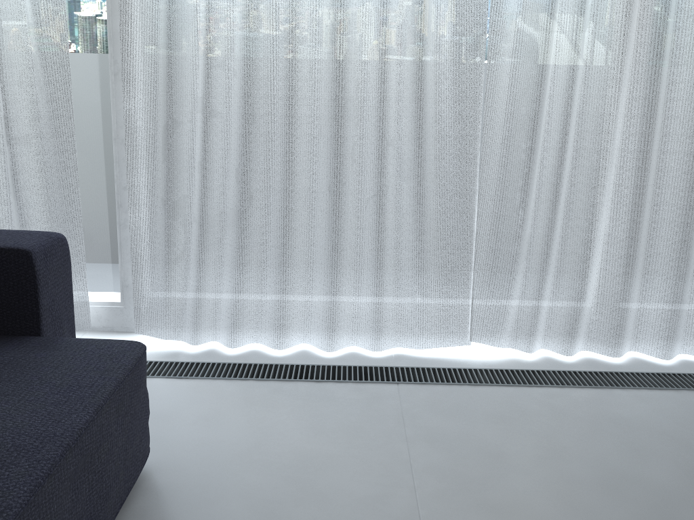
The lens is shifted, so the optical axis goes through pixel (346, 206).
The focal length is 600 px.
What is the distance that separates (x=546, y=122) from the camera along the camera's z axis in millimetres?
1894

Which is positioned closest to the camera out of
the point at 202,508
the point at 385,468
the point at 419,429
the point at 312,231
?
the point at 202,508

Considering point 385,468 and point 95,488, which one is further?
point 385,468

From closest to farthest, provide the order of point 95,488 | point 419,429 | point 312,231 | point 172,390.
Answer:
point 95,488 → point 419,429 → point 172,390 → point 312,231

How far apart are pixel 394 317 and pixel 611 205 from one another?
79 cm

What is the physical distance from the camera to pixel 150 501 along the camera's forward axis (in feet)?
4.12

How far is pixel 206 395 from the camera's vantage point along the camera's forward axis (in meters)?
1.70

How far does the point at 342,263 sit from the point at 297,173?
0.32 m

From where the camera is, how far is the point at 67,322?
1.49 metres

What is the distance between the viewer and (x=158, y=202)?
6.30 feet

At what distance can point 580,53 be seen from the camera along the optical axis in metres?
1.82

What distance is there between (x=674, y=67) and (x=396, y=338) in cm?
124

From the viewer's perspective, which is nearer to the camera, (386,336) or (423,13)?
(423,13)

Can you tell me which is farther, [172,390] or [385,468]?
[172,390]

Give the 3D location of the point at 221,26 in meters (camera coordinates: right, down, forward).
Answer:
(-0.38, -0.55, 1.83)

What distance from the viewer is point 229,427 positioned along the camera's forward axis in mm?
1541

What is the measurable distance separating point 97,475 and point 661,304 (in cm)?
174

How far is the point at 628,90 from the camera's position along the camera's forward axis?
186cm

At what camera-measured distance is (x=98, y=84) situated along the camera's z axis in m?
2.00

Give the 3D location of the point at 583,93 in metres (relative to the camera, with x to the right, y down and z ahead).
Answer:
(0.74, -0.36, 1.89)

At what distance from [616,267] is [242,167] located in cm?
125

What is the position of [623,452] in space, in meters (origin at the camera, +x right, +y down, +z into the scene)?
(0.68, 0.60, 1.47)

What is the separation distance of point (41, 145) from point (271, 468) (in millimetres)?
1288
